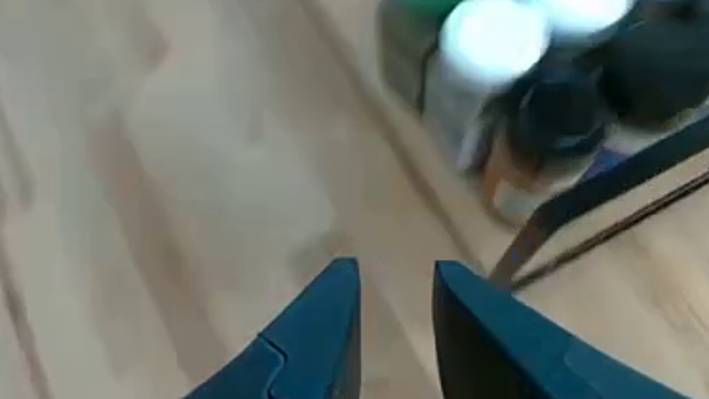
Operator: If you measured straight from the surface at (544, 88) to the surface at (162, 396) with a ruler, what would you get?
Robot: Approximately 28.4cm
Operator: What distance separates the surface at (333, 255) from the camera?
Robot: Approximately 40.0cm
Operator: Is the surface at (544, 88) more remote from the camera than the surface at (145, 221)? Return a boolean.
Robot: False
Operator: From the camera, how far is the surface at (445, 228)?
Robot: Approximately 40.0cm
